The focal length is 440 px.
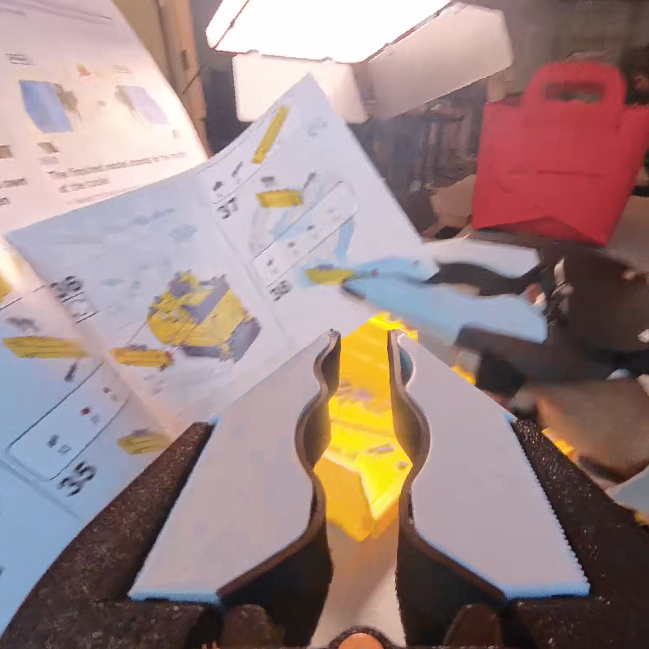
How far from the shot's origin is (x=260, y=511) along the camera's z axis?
0.241 feet

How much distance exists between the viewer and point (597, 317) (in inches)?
8.04

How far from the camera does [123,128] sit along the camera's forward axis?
0.995 ft

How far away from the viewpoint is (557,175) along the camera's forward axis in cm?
91.2

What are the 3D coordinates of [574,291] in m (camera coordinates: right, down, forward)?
(0.128, -0.016, 0.216)

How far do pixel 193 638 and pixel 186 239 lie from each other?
25.1 centimetres

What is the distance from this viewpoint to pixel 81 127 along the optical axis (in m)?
0.28

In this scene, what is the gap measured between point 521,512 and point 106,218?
25.3 centimetres

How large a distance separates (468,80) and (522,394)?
0.41m

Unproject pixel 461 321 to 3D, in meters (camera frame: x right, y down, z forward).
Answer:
(0.066, 0.000, 0.207)

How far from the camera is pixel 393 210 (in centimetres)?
23.9

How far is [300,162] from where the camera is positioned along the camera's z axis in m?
0.26

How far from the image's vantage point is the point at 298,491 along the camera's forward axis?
77 millimetres

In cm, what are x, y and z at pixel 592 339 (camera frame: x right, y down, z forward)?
(12.7, 0.8, 19.5)

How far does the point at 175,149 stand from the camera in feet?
1.11

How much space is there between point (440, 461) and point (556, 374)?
0.14m
